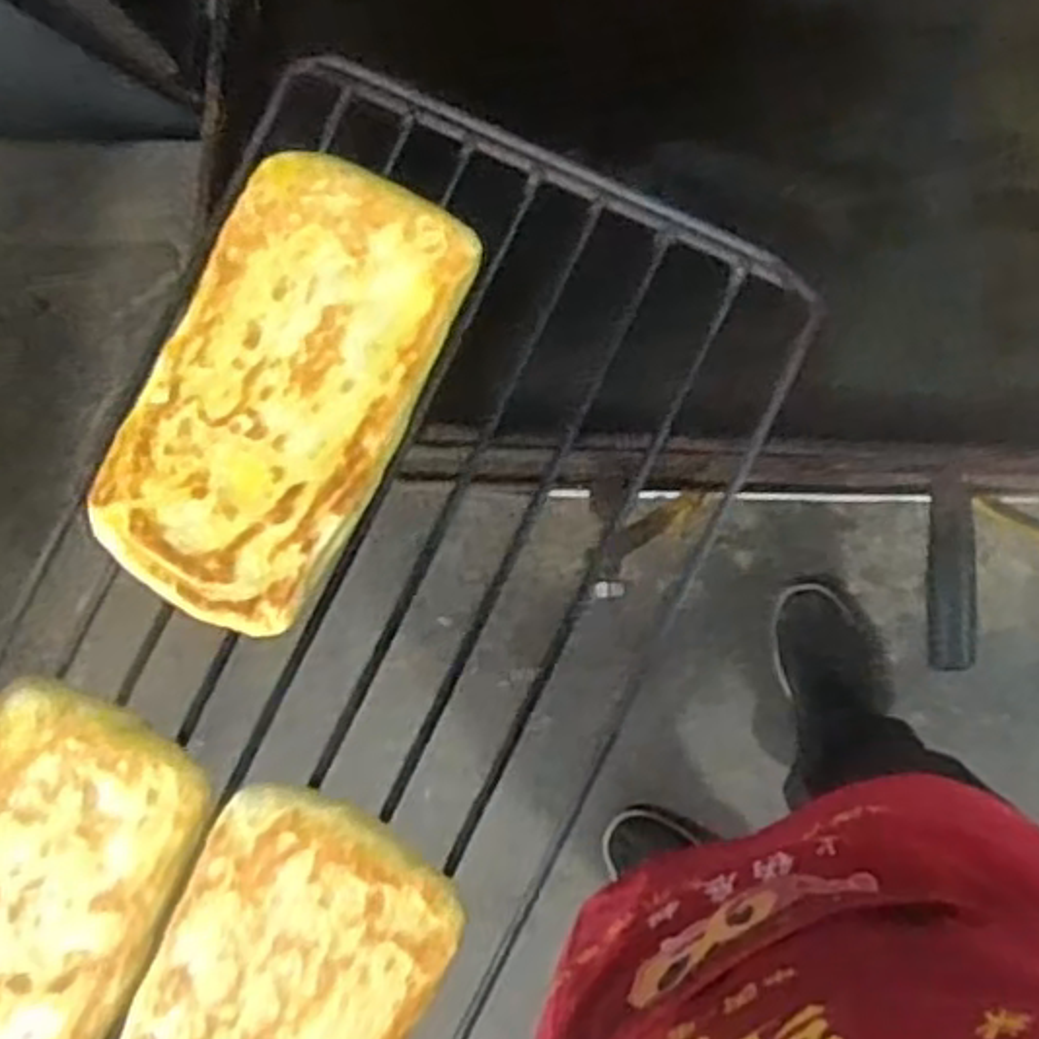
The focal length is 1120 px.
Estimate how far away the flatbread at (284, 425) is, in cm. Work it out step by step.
Endpoints: (388, 180), (168, 606)
Real span ≈ 18.3 cm
Span in pixels = √((388 - 168)² + (606 - 180)²) = 479 px
Distance = focal length × real span / span in pixels = 1120 × 18.3 / 479 = 42.8 cm
